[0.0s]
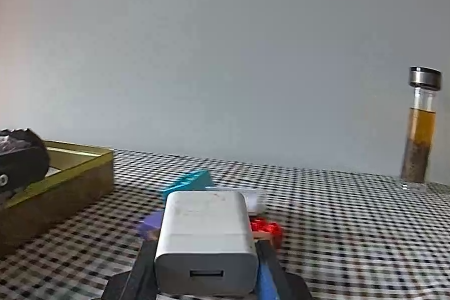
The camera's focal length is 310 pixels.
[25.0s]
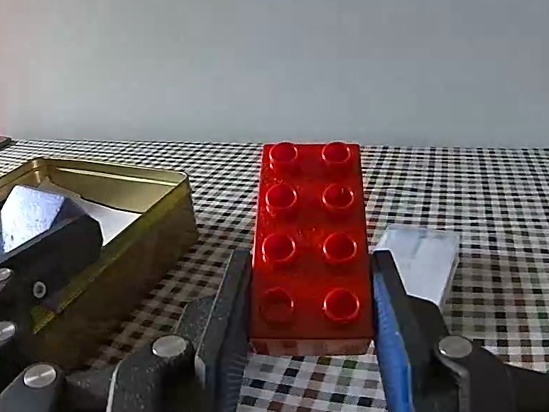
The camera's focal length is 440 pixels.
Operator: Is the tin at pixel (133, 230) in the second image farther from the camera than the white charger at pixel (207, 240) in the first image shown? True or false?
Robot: True.
